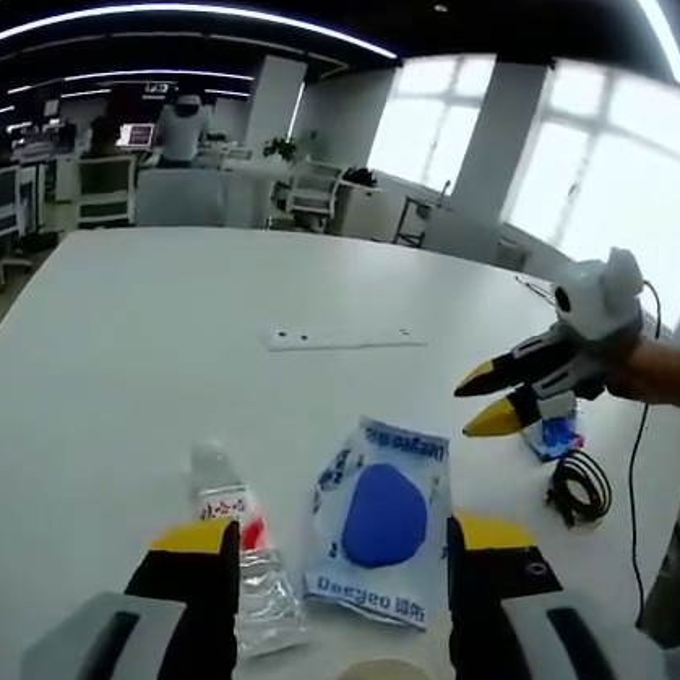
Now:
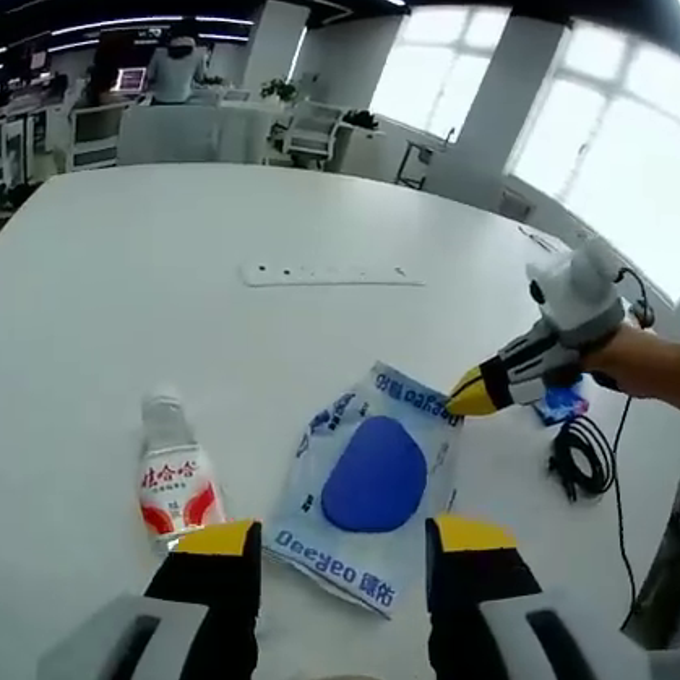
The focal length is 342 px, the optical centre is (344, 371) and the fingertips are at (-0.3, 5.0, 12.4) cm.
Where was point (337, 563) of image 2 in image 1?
[372, 595]
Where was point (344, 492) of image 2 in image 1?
[360, 533]
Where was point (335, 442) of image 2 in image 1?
[342, 493]
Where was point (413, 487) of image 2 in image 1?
[417, 520]
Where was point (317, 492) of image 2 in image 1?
[338, 539]
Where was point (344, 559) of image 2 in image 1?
[377, 590]
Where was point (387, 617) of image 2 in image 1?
[422, 630]
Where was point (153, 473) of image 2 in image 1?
[211, 508]
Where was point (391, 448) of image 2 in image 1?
[392, 490]
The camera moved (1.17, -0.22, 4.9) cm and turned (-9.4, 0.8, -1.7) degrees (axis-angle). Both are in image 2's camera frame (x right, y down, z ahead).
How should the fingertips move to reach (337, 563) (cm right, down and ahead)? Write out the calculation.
In image 1: (372, 595)
Lens distortion: too large to triangulate
Depth by eye ≈ 20.0 cm
Right of the camera ≈ -0.4 cm
Down from the camera ≈ 12.7 cm
Offset = (right, down, depth) - fingertips = (-0.4, 12.7, 20.0) - (-0.3, 5.0, 12.4) = (-0.1, 7.7, 7.6) cm
Would the fingertips close on that exact spot? no
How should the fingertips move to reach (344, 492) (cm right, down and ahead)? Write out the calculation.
In image 1: (360, 533)
Lens distortion: too large to triangulate
Depth by eye ≈ 24.2 cm
Right of the camera ≈ 0.1 cm
Down from the camera ≈ 9.0 cm
Offset = (right, down, depth) - fingertips = (0.1, 9.0, 24.2) - (-0.3, 5.0, 12.4) = (0.4, 4.0, 11.8) cm
Would the fingertips close on that exact spot? no
